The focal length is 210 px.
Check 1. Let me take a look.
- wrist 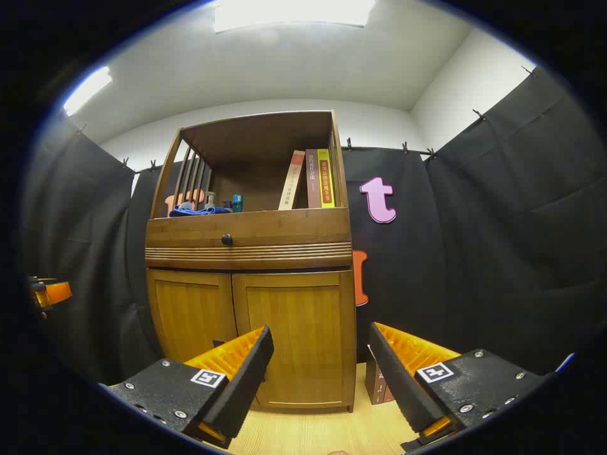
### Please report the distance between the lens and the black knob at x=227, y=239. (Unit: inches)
17.3

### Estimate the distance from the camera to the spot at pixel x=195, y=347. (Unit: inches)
15.3

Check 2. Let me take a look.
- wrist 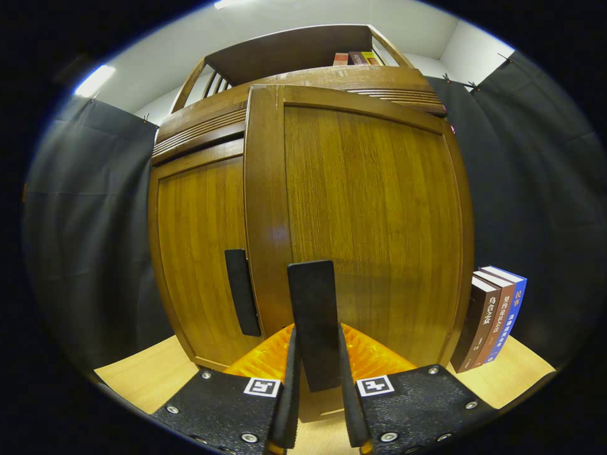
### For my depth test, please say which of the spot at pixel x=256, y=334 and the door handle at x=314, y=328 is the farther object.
spot at pixel x=256, y=334

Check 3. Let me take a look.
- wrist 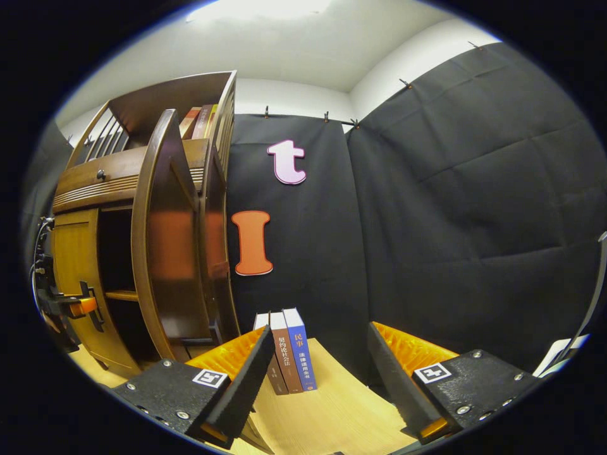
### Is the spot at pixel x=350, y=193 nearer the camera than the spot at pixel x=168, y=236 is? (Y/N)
N

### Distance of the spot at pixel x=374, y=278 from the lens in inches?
39.5

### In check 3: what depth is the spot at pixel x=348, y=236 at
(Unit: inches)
42.2

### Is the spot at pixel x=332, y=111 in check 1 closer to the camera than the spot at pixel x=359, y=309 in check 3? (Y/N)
Y

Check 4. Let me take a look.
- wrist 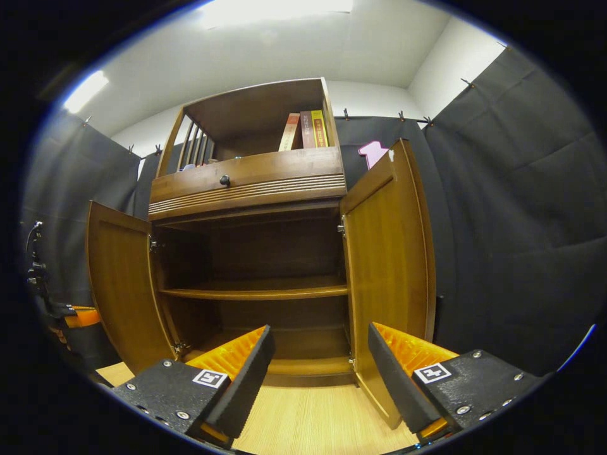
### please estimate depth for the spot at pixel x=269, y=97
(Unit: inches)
28.0

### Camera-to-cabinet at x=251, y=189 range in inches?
18.3

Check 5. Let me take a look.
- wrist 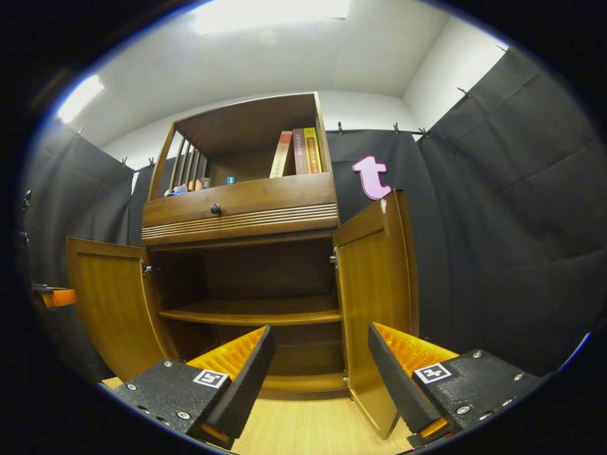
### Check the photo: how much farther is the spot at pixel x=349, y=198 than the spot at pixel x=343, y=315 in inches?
24.9

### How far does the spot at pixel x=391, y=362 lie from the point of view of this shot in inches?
3.1

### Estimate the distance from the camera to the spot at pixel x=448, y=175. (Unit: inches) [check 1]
40.4

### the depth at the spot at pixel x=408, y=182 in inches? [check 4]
7.0

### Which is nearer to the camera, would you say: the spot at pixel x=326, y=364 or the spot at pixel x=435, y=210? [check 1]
spot at pixel x=326, y=364

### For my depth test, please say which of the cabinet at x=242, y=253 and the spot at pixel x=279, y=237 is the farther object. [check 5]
cabinet at x=242, y=253

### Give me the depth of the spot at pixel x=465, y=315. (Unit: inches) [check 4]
29.9

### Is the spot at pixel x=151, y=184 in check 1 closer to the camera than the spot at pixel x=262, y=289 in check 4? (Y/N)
N

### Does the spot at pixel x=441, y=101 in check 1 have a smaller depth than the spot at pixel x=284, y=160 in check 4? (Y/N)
N

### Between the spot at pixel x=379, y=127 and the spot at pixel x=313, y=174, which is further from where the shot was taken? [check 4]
spot at pixel x=379, y=127

